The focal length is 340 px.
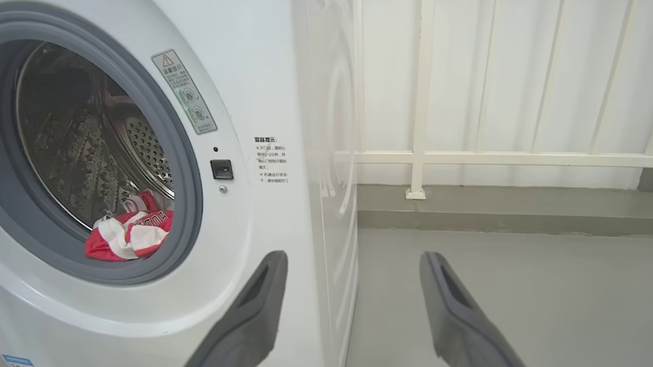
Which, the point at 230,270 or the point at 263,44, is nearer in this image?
the point at 263,44

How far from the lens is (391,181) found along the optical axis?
135.7 cm

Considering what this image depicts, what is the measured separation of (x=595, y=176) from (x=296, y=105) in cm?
138.4

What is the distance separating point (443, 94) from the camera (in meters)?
1.209

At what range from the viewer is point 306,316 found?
0.393 m

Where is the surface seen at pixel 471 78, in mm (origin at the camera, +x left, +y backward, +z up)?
(-495, -1176, 356)

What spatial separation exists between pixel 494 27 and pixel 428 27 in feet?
0.697

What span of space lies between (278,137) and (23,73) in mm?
392

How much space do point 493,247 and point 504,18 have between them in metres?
0.732

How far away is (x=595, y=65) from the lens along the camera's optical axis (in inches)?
42.43

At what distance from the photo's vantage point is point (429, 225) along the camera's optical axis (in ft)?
3.830

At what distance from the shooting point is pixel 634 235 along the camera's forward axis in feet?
3.339

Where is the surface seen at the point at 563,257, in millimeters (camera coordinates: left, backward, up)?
(-718, -949, -219)

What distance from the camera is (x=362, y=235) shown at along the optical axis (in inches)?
45.96

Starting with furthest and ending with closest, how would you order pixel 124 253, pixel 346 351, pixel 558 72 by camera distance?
pixel 558 72 > pixel 346 351 > pixel 124 253

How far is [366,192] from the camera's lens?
4.403 feet

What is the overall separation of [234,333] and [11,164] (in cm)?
58.9

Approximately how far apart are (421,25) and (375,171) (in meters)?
0.521

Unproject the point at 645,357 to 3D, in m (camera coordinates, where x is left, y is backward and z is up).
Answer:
(-0.650, -0.584, -0.349)

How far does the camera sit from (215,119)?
347 millimetres

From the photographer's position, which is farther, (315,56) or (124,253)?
(124,253)

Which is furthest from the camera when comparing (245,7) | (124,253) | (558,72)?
(558,72)

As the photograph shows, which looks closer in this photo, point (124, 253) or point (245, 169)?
point (245, 169)
